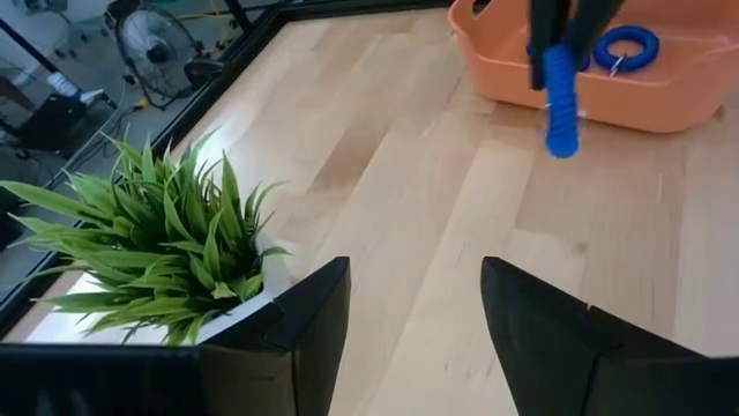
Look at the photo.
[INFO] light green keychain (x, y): not in frame
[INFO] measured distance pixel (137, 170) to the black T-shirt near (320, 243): not found
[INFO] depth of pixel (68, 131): 92.6 inches
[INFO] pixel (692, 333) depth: 7.6 inches
